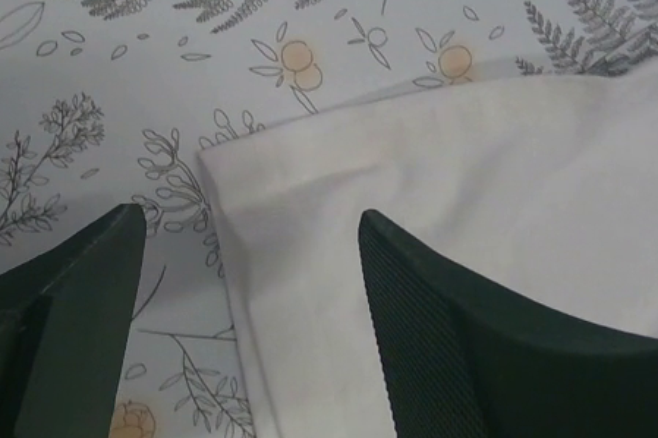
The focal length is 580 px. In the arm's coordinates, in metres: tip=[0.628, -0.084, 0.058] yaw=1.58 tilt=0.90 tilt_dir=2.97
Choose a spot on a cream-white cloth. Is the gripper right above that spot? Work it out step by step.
Cream-white cloth: at (581, 189)
Where the gripper would land: (224, 206)
Error right in the image ≈ 0.135 m
Error up in the image ≈ 0.004 m
Image right, in the arm's axes = (cos(yaw), sin(yaw)) = (cos(1.58), sin(1.58)) = (-0.009, 1.000)
Image up, in the arm's axes = (-sin(yaw), cos(yaw)) = (-1.000, -0.009)
Move = error right · image right + error up · image up = 0.135 · (-0.009, 1.000) + 0.004 · (-1.000, -0.009) = (-0.005, 0.135) m
Target = tip + move = (0.628, -0.084) + (-0.005, 0.135) = (0.623, 0.051) m
Length of the move = √((-0.005)² + 0.135²) = 0.135 m
Lined up (within 0.02 m)? 0.135 ≥ 0.02, so no
